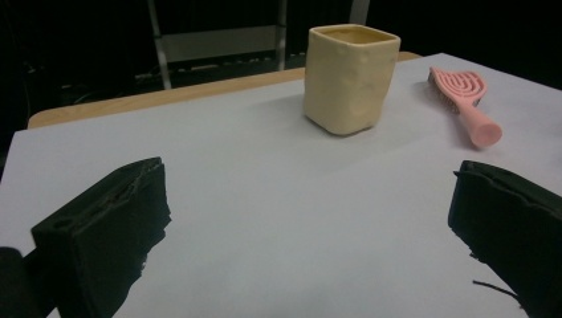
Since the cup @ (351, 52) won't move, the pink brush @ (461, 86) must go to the left in the image to meet it.
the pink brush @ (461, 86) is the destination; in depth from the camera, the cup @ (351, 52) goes farther
